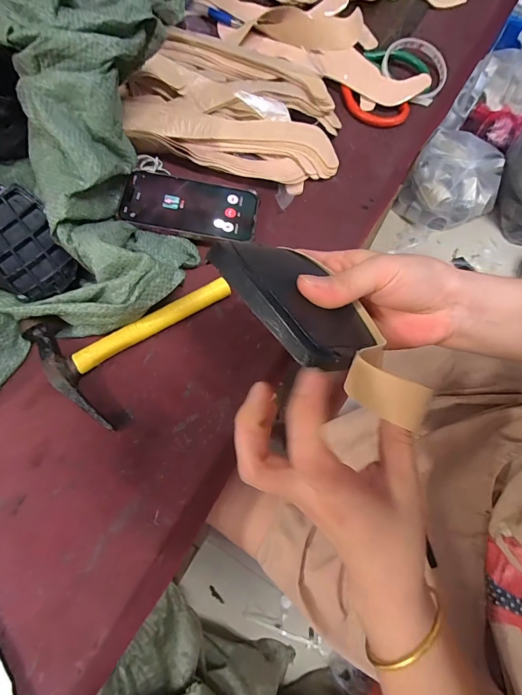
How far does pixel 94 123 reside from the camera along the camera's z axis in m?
0.333

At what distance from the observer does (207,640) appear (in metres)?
0.748

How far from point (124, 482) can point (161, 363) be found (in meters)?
0.118

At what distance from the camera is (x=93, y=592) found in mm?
309

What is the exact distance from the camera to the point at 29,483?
0.332 m

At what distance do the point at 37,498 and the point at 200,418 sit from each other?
16.5 centimetres

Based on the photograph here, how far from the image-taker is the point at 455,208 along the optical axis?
1.087 metres

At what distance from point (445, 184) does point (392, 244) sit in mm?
221

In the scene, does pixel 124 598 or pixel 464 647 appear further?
pixel 124 598

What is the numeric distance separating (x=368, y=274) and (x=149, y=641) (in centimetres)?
79.3

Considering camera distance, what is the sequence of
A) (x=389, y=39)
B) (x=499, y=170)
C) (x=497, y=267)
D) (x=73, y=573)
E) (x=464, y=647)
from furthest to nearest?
(x=497, y=267) > (x=499, y=170) > (x=389, y=39) > (x=73, y=573) > (x=464, y=647)

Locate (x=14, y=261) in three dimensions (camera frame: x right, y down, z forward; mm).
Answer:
(-248, -87, 357)

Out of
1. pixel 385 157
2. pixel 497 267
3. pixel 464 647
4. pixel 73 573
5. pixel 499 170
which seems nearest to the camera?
pixel 464 647

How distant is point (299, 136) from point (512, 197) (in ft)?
3.387

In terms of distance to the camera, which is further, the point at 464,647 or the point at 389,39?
the point at 389,39

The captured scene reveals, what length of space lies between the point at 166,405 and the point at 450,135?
1249mm

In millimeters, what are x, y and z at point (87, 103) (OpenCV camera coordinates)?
(-158, -223, 324)

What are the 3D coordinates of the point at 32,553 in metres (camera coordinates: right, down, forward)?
(-0.205, 0.184, 0.317)

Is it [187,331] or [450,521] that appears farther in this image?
[187,331]

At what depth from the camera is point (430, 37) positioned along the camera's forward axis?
0.468 m

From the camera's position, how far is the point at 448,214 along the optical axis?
1.114 m

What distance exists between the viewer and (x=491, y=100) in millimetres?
1202

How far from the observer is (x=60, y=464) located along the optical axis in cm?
33.7
